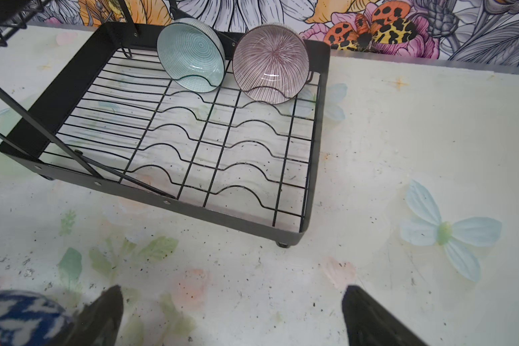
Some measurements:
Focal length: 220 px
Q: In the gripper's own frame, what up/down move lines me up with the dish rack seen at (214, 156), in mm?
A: down by 43 mm
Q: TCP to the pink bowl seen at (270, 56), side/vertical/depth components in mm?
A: right by 64 mm, up by 79 mm, forward by 340 mm
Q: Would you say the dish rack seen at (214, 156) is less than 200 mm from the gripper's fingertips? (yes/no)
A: no
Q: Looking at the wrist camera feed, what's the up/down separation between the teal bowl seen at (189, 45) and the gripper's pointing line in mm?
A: up by 94 mm
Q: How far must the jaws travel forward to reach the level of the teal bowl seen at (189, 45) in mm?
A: 351 mm
